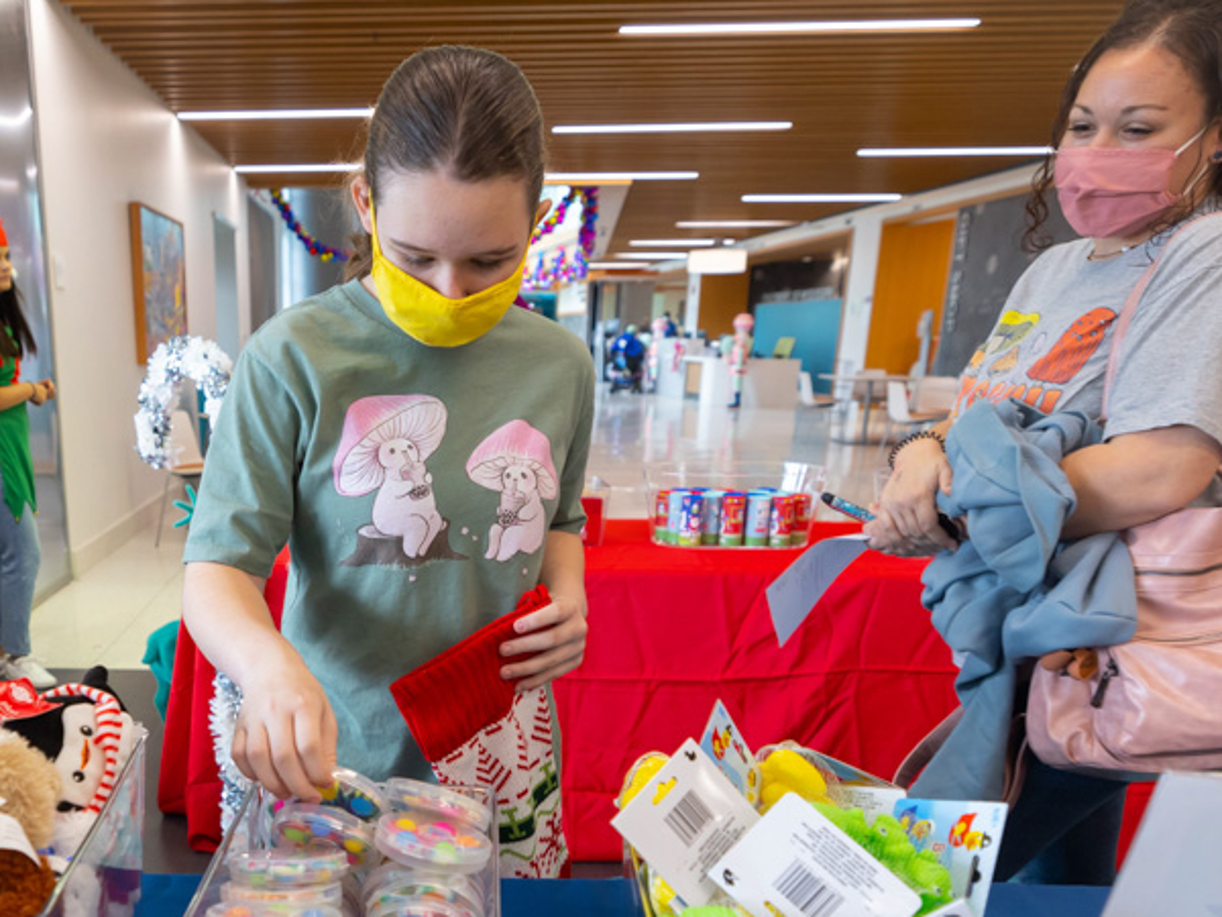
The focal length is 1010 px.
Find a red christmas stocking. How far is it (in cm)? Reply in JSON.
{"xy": [493, 740], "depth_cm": 88.5}
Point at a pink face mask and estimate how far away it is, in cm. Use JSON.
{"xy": [1117, 186], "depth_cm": 88.6}
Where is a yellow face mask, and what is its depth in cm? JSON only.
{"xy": [436, 306], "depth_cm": 77.7}
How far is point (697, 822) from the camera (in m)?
0.592
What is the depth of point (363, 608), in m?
0.846
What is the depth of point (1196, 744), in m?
0.801
